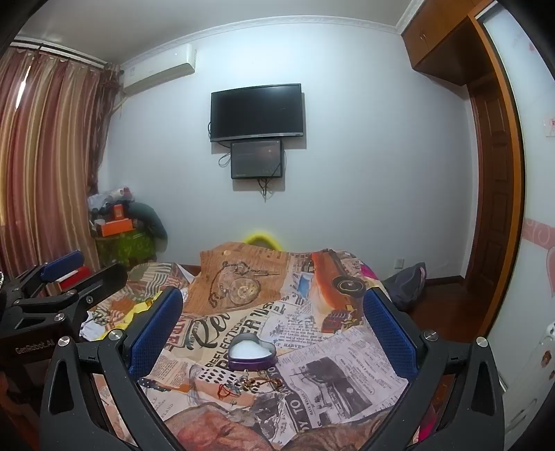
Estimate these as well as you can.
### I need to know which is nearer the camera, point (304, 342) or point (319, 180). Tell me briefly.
Point (304, 342), I think.

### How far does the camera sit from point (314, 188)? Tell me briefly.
Roughly 160.0 cm.

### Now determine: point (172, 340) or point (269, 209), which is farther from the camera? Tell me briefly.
Point (269, 209) lies farther out.

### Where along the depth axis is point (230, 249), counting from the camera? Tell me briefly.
98.1 cm, roughly.

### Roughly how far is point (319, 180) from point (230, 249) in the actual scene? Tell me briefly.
approx 94.2 cm

